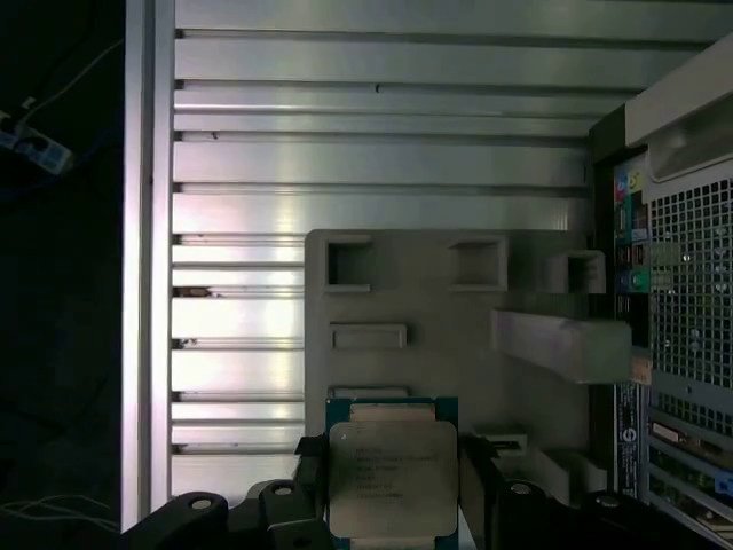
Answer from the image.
What depth does the camera see the cpu at pixel x=392, y=487 at? I need it in m. 0.143 meters
Depth of the point at x=424, y=248 from the viewer? I need it in m. 0.344 meters
What's the depth of the white power strip at pixel x=25, y=142 in this frame? I need it in m. 1.122 meters
Are the camera and the slatted table at pixel x=345, y=160 separated by more than 0.17 meters? Reply YES or NO. YES
Of the point at x=26, y=359 and the point at x=345, y=328, which lies nearer to the camera? the point at x=345, y=328
What's the as-the-crow-flies distance from the grey holder tray at pixel x=435, y=303 to the cpu at pixel x=392, y=487? I need it in m. 0.211 meters
